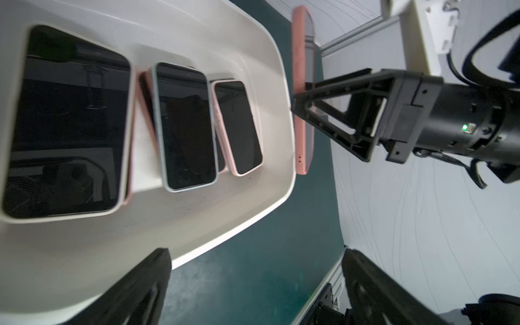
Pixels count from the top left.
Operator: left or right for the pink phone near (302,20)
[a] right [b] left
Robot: a
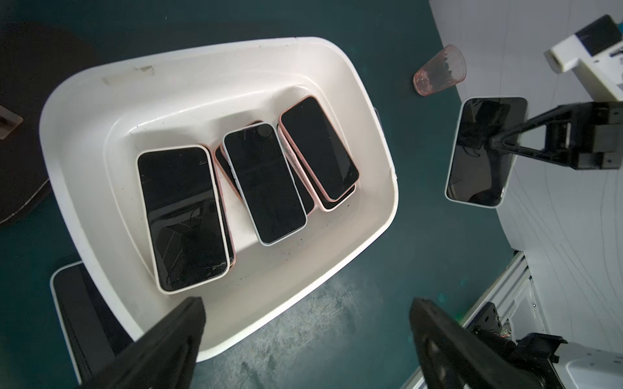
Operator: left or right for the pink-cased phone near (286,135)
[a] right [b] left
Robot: b
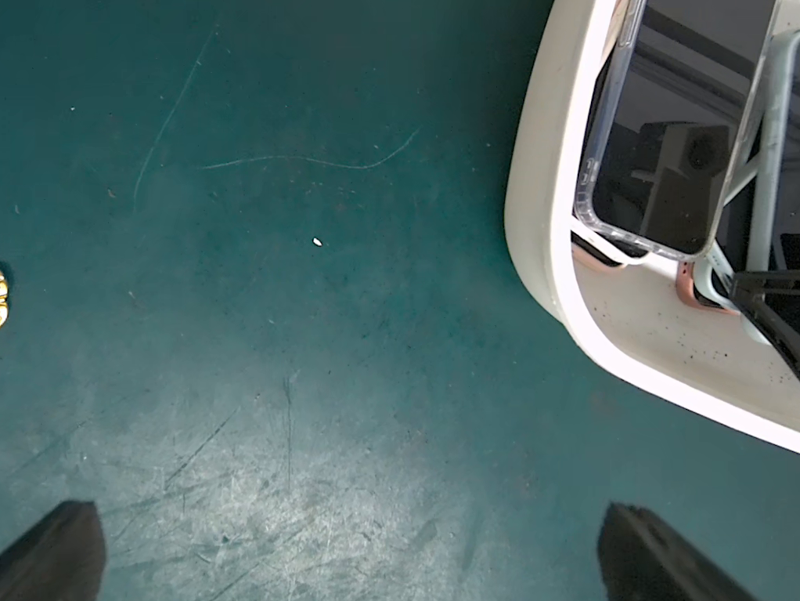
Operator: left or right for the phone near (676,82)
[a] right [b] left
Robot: a
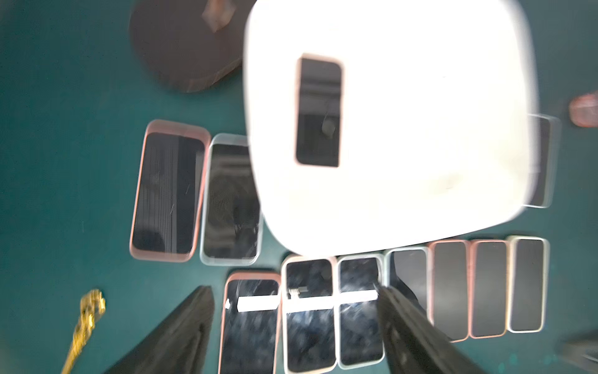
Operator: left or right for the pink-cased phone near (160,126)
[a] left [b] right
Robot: a
